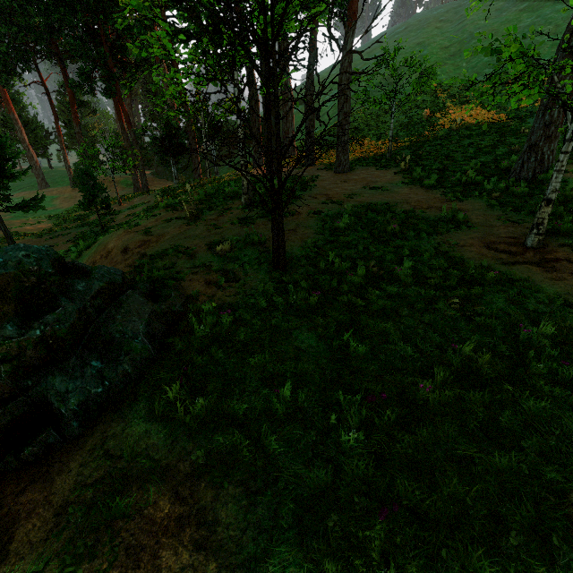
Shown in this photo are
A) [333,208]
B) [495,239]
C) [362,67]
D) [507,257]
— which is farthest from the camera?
[362,67]

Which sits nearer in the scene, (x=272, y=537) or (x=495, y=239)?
(x=272, y=537)

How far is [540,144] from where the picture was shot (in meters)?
9.17

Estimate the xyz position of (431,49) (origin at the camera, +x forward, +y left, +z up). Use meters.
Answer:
(38.69, -19.65, 31.98)

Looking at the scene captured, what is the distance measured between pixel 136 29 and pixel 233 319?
2741 centimetres

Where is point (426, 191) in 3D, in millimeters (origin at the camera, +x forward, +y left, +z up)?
(10781, -5273, 3588)

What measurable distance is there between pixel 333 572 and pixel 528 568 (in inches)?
51.4

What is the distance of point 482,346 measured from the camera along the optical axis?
11.5 feet

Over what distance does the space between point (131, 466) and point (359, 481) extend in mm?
2191

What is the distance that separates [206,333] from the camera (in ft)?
13.5

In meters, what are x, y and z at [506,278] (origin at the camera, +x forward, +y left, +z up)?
(4.96, -3.81, 0.13)

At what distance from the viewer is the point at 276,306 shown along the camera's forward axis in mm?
4863

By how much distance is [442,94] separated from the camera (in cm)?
2694

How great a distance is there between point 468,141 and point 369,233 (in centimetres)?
1296

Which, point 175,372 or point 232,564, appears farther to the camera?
point 175,372

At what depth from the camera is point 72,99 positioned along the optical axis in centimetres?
2969

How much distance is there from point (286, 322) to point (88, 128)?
64.6 meters

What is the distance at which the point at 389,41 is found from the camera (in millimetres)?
56625

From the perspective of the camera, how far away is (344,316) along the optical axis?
450 cm

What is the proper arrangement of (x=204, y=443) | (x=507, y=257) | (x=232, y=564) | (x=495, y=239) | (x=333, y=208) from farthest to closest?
(x=333, y=208)
(x=495, y=239)
(x=507, y=257)
(x=204, y=443)
(x=232, y=564)

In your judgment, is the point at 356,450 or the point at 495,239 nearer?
the point at 356,450

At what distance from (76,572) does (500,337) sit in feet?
16.2

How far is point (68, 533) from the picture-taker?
2.42 m
